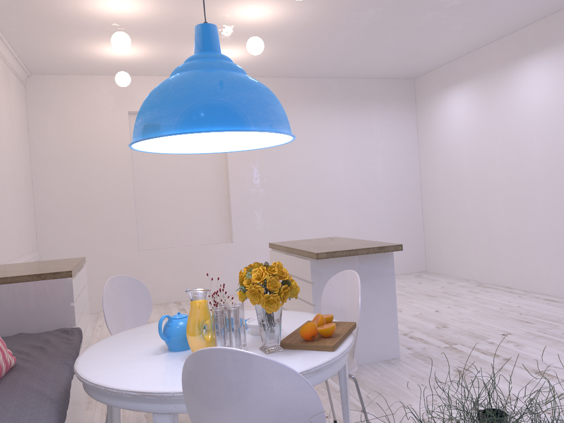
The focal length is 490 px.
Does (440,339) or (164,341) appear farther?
(440,339)

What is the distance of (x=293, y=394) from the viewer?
1.18m

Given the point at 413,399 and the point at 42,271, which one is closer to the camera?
the point at 413,399

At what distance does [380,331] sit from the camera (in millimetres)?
3541

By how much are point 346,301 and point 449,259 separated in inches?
194

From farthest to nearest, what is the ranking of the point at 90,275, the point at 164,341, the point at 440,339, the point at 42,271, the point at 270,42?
the point at 90,275 > the point at 270,42 > the point at 440,339 > the point at 42,271 > the point at 164,341

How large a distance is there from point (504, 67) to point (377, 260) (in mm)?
3490

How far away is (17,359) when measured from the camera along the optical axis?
8.21 feet

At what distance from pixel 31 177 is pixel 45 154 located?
0.32m

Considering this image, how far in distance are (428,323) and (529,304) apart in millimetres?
1232

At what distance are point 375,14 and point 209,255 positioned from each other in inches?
141

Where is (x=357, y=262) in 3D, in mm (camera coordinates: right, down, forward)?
(537, 368, 3487)

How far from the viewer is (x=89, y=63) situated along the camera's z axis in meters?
5.57

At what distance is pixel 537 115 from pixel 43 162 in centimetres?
568

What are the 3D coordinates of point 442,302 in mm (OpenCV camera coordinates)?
(1732, 983, 5269)

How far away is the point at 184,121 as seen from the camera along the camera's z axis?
1.43 m

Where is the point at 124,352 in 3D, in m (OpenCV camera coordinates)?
(-0.64, 0.57, 1.98)

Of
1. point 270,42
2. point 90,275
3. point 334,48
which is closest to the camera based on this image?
point 270,42

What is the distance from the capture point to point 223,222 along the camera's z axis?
6.67 m

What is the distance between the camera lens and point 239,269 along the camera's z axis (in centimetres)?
660

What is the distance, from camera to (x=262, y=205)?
669 cm

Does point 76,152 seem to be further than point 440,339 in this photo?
Yes

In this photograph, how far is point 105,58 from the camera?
17.9 feet
